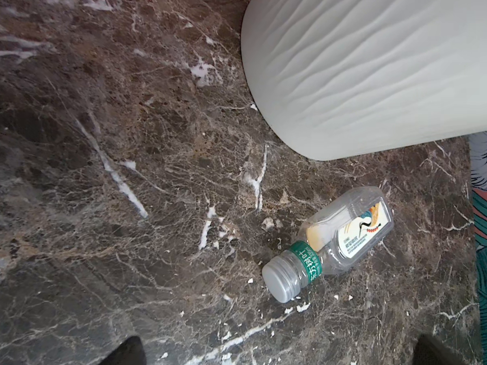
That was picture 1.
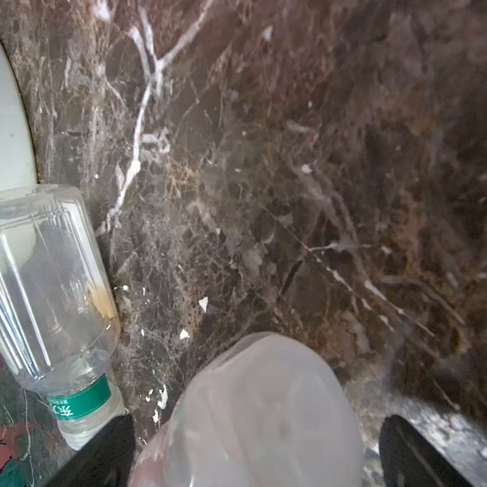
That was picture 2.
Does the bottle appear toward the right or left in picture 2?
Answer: left
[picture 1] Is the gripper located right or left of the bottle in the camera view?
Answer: left
